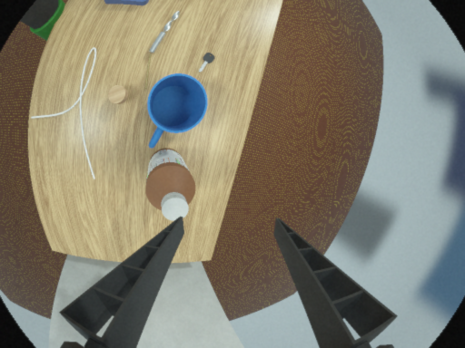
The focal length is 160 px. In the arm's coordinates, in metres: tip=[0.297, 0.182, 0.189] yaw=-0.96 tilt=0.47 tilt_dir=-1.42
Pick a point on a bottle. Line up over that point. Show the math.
Bottle: at (169, 183)
Going straight down, the gripper lands at: (186, 160)
Gap right in the image ≈ -0.043 m
Gap up in the image ≈ 0.015 m (measured in the arm's xy plane; from this camera angle, the point appears below the landing spot)
Image right, in the arm's axes = (cos(yaw), sin(yaw)) = (cos(-0.96), sin(-0.96)) = (0.574, -0.819)
Image up, in the arm's axes = (-sin(yaw), cos(yaw)) = (0.819, 0.574)
Move = gap right × image right + gap up × image up = -0.043 × (0.574, -0.819) + 0.015 × (0.819, 0.574) = (-0.012, 0.044) m
Target = tip + move = (0.297, 0.182) + (-0.012, 0.044) = (0.285, 0.226) m
Length of the move = √((-0.012)² + 0.044²) = 0.046 m
Lined up before the move (within 0.02 m)? 0.046 ≥ 0.02, so no
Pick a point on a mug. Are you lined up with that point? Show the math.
Mug: at (176, 104)
Going straight down, the gripper lands at: (186, 160)
Gap right in the image ≈ -0.015 m
Gap up in the image ≈ 0.111 m
Image right, in the arm's axes = (cos(yaw), sin(yaw)) = (cos(-0.96), sin(-0.96)) = (0.574, -0.819)
Image up, in the arm's axes = (-sin(yaw), cos(yaw)) = (0.819, 0.574)
Move = gap right × image right + gap up × image up = -0.015 × (0.574, -0.819) + 0.111 × (0.819, 0.574) = (0.082, 0.076) m
Target = tip + move = (0.297, 0.182) + (0.082, 0.076) = (0.379, 0.258) m
Length of the move = √(0.082² + 0.076²) = 0.112 m
Lined up (within 0.02 m)? 0.112 ≥ 0.02, so no
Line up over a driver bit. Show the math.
Driver bit: at (147, 72)
Going straight down, the gripper lands at: (186, 160)
Gap right in the image ≈ -0.070 m
Gap up in the image ≈ 0.174 m
Image right, in the arm's axes = (cos(yaw), sin(yaw)) = (cos(-0.96), sin(-0.96)) = (0.574, -0.819)
Image up, in the arm's axes = (-sin(yaw), cos(yaw)) = (0.819, 0.574)
Move = gap right × image right + gap up × image up = -0.070 × (0.574, -0.819) + 0.174 × (0.819, 0.574) = (0.102, 0.157) m
Target = tip + move = (0.297, 0.182) + (0.102, 0.157) = (0.399, 0.339) m
Length of the move = √(0.102² + 0.157²) = 0.187 m
Lined up before the move (within 0.02 m)? 0.187 ≥ 0.02, so no
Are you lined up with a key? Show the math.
Key: at (207, 60)
Going straight down, the gripper lands at: (186, 160)
Gap right in the image ≈ 0.041 m
Gap up in the image ≈ 0.200 m
Image right, in the arm's axes = (cos(yaw), sin(yaw)) = (cos(-0.96), sin(-0.96)) = (0.574, -0.819)
Image up, in the arm's axes = (-sin(yaw), cos(yaw)) = (0.819, 0.574)
Move = gap right × image right + gap up × image up = 0.041 × (0.574, -0.819) + 0.200 × (0.819, 0.574) = (0.187, 0.081) m
Target = tip + move = (0.297, 0.182) + (0.187, 0.081) = (0.484, 0.263) m
Length of the move = √(0.187² + 0.081²) = 0.204 m
Lined up (within 0.02 m)? 0.204 ≥ 0.02, so no
